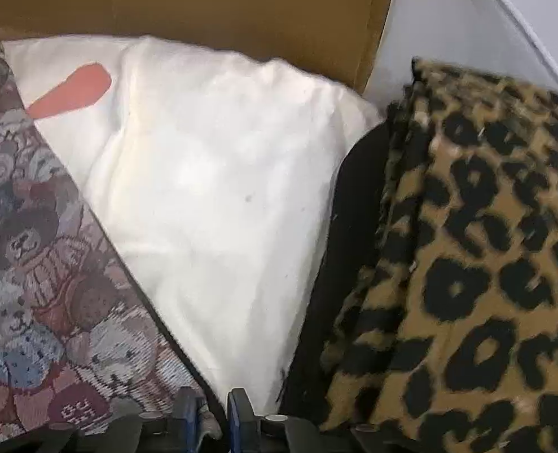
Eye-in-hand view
point (488, 17) z-depth ... 0.250 meters
farther from lens, point (484, 433) or point (225, 39) ... point (225, 39)
point (538, 266) depth ... 0.134 meters
distance from point (225, 39) to point (348, 385) ... 0.289 meters
which nearer point (348, 385) or point (513, 204) ... point (348, 385)
distance camera to point (491, 102) ... 0.198 meters
Euclidean point (484, 433)–point (513, 204) ... 0.087 meters
